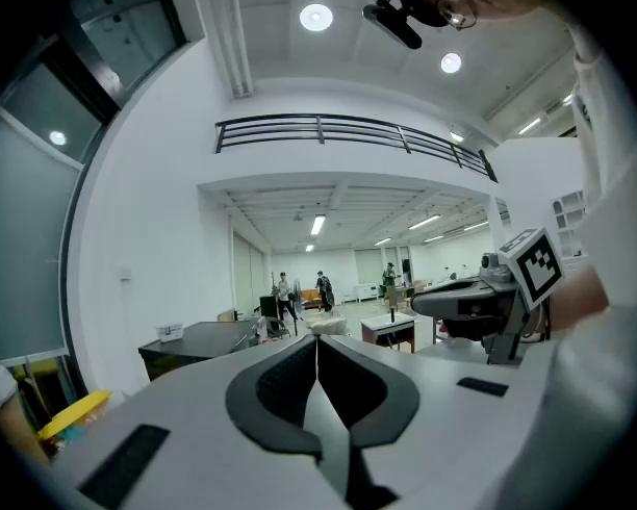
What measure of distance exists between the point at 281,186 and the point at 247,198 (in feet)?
2.428

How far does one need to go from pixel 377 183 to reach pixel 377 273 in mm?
4092

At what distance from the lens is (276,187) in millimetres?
2465

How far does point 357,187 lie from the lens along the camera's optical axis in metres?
2.720

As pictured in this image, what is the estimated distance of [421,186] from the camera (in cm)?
227.0

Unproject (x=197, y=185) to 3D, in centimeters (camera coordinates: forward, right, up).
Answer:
(160.6, -155.4, 90.4)

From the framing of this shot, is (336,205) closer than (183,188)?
No

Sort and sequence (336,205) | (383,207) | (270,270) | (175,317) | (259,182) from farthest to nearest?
1. (270,270)
2. (383,207)
3. (336,205)
4. (259,182)
5. (175,317)

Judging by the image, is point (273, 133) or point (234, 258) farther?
point (234, 258)

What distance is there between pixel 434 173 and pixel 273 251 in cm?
520.1

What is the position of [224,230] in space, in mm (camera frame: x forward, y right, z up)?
(2479, -1657, 438)

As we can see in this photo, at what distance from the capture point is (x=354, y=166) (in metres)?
1.893

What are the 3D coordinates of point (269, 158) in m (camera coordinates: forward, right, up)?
(1.764, -0.624, 1.239)

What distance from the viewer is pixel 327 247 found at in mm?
5972

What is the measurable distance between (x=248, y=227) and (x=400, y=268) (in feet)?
16.914

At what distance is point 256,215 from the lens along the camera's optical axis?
11.422 ft

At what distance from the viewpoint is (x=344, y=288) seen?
5.678 metres

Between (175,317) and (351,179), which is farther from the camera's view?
(351,179)

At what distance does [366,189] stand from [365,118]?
1310mm

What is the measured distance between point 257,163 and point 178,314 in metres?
1.935

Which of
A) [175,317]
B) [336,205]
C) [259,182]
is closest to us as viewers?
[175,317]

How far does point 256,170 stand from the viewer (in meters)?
1.720

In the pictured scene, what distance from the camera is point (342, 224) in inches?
182.44
